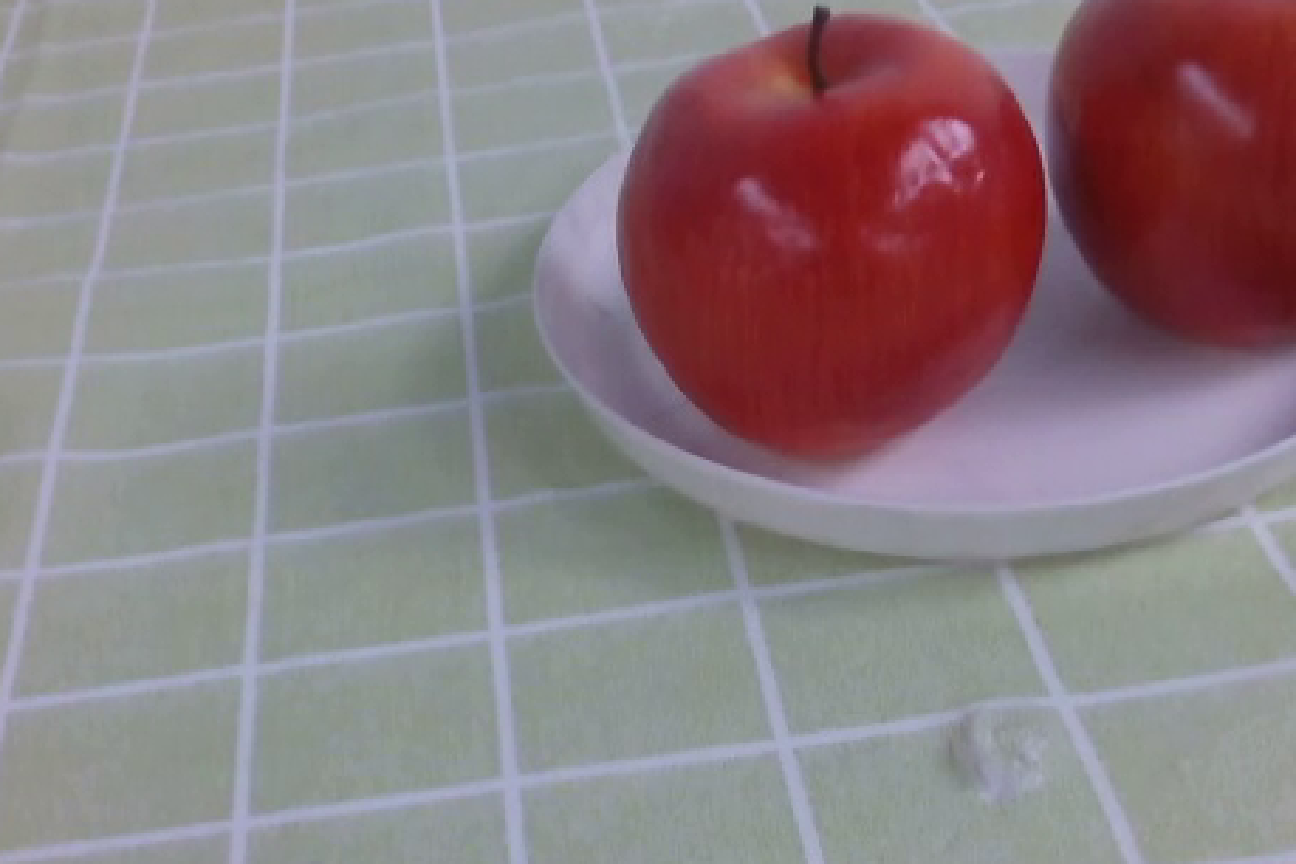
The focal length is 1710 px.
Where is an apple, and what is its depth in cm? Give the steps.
Location: (828, 221)
Edge pixels: (639, 328), (1030, 133)
Size in the image = √((1030 − 639)² + (328 − 133)²) = 437 px
Real size ≈ 8.0 cm
Distance from the camera = focal length × real size ÷ size in the image = 1710 × 8.0 ÷ 437 = 31.3 cm
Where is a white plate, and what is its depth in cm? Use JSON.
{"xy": [1111, 433], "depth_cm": 34.7}
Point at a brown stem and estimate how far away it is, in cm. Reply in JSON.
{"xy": [817, 74], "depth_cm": 31.3}
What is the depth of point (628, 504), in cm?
35.3
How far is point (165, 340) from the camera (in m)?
0.423
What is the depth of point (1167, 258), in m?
0.336
